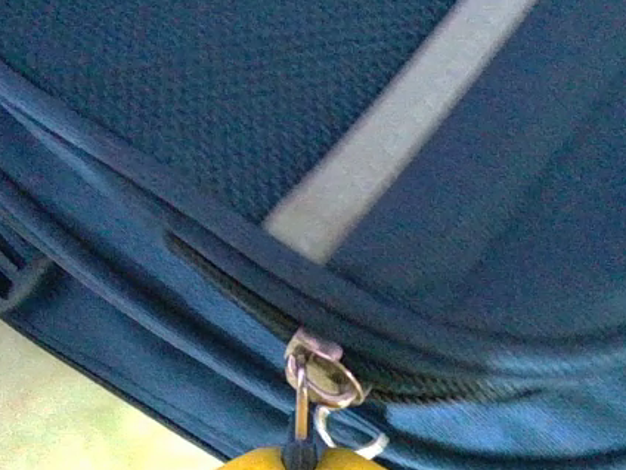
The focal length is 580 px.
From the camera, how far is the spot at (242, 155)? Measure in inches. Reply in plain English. The depth of the spot at (242, 155) is 4.2 in.
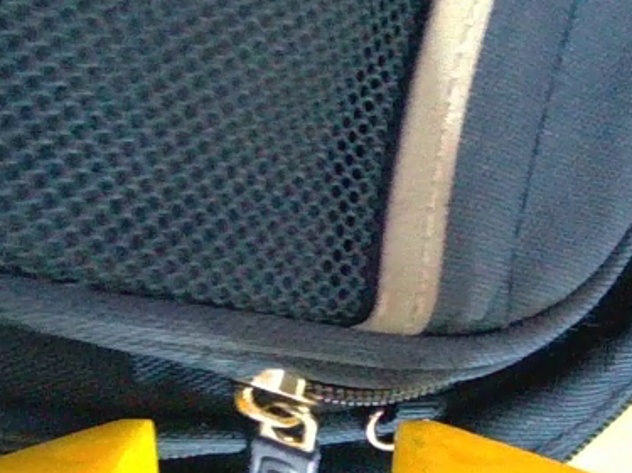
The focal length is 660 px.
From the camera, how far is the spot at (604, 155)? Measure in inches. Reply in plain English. The depth of the spot at (604, 155) is 3.9 in.
